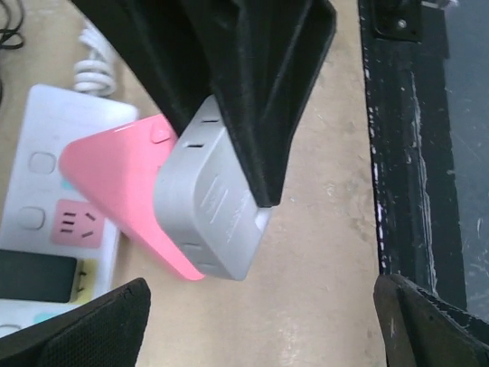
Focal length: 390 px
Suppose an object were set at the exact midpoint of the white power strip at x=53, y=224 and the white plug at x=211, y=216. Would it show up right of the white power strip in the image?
Yes.
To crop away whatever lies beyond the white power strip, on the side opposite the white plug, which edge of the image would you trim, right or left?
Left.
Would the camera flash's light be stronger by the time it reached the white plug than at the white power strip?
Yes.
